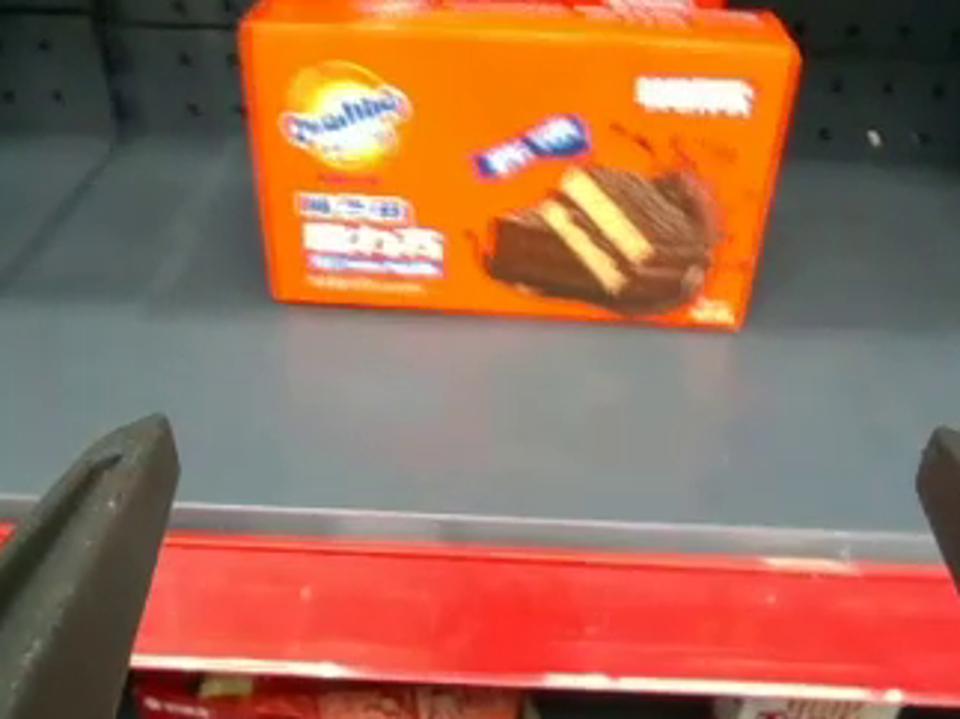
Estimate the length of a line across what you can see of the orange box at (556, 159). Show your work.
Actual size ≈ 19.0 cm
Endpoints: (250, 140), (775, 173)
Apparent size = √((775 − 250)² + (173 − 140)²) = 526 px
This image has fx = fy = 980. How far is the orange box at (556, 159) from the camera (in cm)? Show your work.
Depth = focal length × actual size ÷ apparent size = 980 × 19.0 ÷ 526 = 35.4 cm
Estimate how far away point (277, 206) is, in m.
0.361
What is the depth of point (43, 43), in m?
0.485
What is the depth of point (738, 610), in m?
0.283
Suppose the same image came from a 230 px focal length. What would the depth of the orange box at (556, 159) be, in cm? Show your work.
Depth = focal length × actual size ÷ apparent size = 230 × 19.0 ÷ 526 = 8.3 cm
